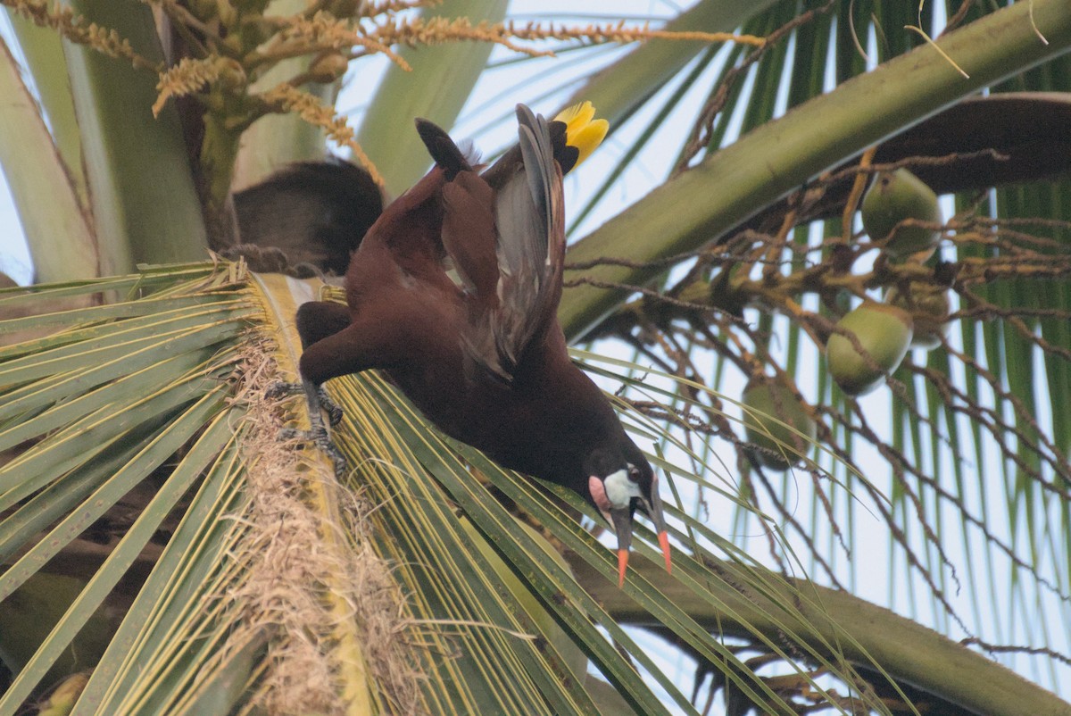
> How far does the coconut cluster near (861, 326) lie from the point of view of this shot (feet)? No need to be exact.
4
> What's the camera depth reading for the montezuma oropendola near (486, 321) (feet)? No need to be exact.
4
